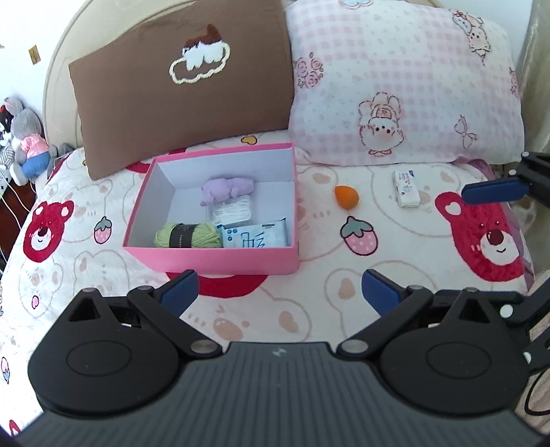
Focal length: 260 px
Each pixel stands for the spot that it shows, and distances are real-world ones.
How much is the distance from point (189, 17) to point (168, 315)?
about 61.4 cm
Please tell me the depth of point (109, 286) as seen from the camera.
about 44.1 cm
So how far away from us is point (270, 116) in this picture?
about 57.5 cm
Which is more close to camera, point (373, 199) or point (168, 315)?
point (168, 315)
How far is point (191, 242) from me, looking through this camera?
about 40.4 cm
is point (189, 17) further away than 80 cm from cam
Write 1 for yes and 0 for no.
0
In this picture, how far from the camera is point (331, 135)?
about 50.5 cm
